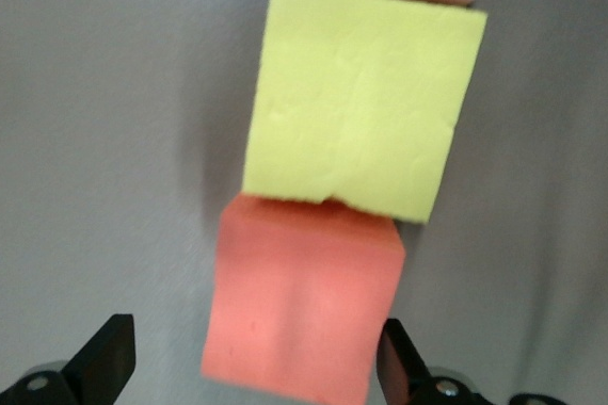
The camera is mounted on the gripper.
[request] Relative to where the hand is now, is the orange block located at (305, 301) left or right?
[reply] right
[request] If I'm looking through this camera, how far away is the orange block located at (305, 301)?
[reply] about 0.134 m
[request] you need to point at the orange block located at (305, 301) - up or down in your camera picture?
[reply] up
